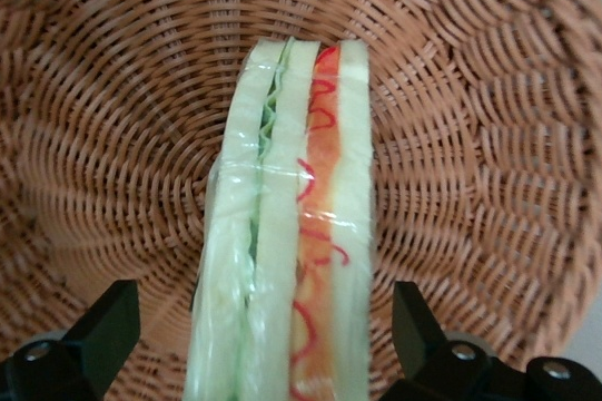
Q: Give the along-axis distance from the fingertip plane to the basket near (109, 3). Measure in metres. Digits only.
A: 0.034
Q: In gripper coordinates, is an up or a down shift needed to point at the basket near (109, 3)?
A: up
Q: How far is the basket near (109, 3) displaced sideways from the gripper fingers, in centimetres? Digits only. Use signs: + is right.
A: -6.7
